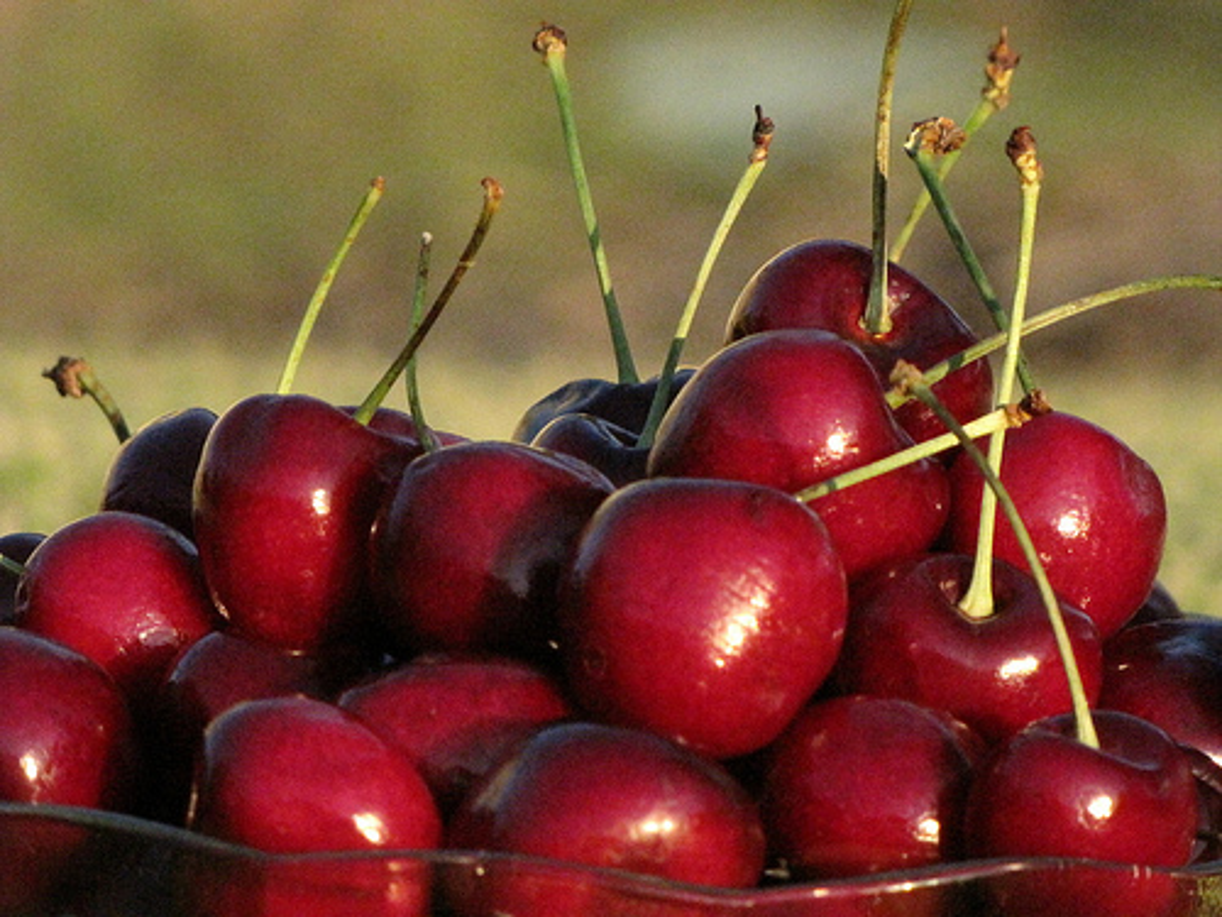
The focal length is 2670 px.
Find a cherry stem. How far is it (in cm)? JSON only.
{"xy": [1010, 368], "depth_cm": 22.4}
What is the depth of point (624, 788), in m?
0.182
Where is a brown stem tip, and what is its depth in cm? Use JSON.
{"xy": [1000, 72], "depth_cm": 24.3}
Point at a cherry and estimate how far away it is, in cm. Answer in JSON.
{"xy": [805, 438], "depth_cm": 21.4}
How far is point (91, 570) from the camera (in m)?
0.221
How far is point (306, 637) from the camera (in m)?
0.217
